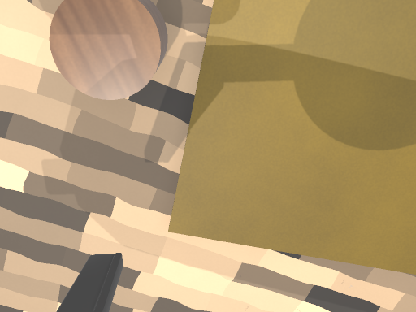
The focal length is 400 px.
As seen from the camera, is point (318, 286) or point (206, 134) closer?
point (206, 134)

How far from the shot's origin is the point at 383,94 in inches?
5.17

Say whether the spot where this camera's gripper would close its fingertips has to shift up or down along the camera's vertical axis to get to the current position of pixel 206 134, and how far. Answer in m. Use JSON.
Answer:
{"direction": "up", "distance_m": 0.034}

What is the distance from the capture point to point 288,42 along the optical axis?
0.410ft

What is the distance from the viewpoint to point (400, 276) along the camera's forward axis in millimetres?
162

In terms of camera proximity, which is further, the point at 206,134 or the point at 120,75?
the point at 206,134

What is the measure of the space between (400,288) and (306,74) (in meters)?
0.10

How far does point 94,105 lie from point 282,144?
65mm

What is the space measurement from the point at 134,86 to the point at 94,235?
2.72 inches

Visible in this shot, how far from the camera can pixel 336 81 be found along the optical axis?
130mm

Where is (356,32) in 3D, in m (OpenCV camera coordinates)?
(0.045, -0.038, 0.124)

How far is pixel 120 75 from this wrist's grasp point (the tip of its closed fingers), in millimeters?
67

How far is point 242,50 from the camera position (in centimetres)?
12.6

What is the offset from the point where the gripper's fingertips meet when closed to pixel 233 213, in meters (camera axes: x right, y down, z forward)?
(-0.013, -0.005, 0.040)

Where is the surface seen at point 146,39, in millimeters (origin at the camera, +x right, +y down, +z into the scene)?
(-16, -31, 106)

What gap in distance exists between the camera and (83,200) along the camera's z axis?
5.83 inches

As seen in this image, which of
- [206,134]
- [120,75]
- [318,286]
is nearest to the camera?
[120,75]

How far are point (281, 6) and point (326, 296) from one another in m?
0.12

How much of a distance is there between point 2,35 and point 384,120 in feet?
0.41

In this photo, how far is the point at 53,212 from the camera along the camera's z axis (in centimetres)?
15.0

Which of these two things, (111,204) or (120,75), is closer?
(120,75)

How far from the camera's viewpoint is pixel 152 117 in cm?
13.6

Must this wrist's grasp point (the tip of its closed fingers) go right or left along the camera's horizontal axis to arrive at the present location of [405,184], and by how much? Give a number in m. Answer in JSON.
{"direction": "right", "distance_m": 0.047}

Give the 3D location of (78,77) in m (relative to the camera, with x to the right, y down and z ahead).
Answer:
(-0.035, -0.021, 0.110)

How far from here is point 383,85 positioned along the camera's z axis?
5.13 inches

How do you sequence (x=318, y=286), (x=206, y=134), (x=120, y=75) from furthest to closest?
(x=318, y=286) > (x=206, y=134) > (x=120, y=75)

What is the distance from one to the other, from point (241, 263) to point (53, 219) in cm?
7.4
